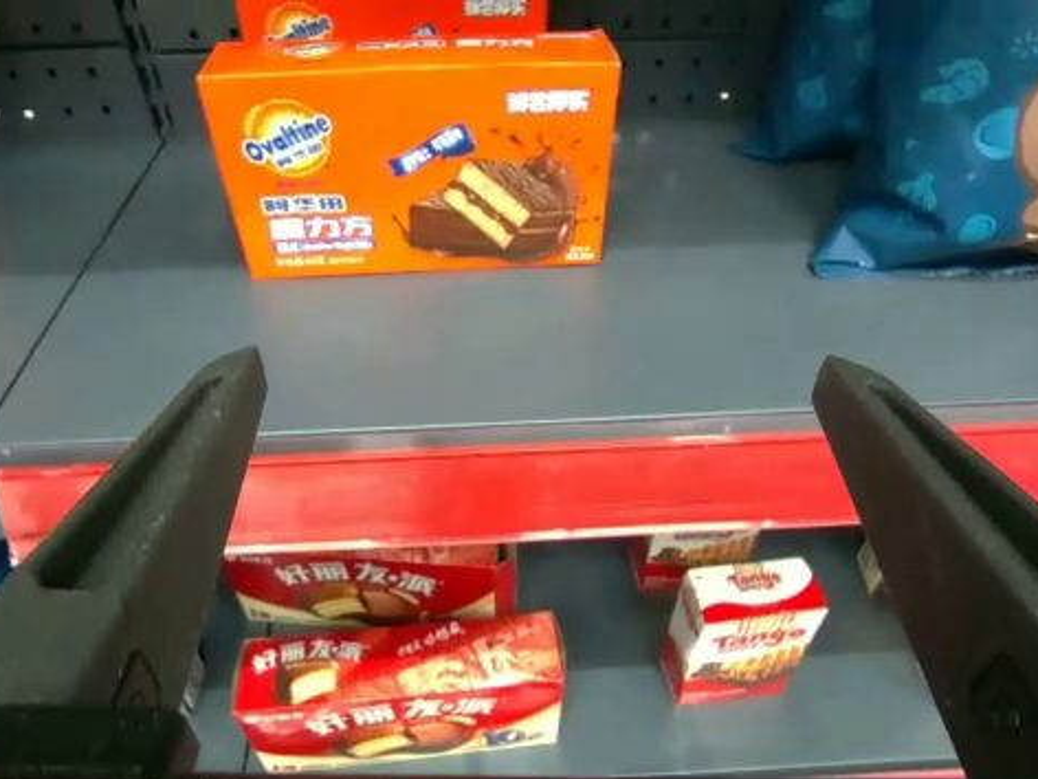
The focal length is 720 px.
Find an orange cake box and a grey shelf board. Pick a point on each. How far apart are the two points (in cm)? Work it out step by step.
Orange cake box: at (416, 150), depth ≈ 33.9 cm
Grey shelf board: at (685, 333), depth ≈ 34.2 cm
Offset in the image plane ≈ 15.3 cm
Depth offset = 34.2 − 33.9 = 0.3 cm
Total distance = √(offset in the image plane² + depth offset²) = √(15.3² + 0.3²) = 15.3 cm
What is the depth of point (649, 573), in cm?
64.7
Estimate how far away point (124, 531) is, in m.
0.09
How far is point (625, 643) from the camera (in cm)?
62.6
